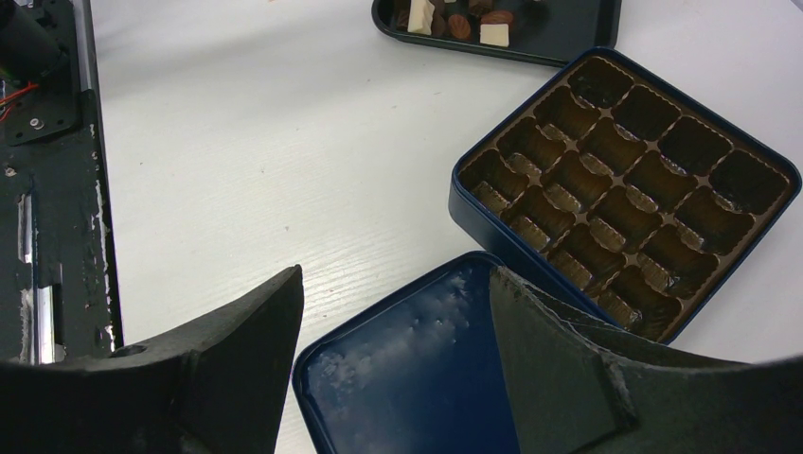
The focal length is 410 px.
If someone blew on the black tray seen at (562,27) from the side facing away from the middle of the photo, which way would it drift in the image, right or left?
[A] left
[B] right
[A] left
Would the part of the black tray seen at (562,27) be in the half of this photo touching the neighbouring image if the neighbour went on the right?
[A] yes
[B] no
[A] yes
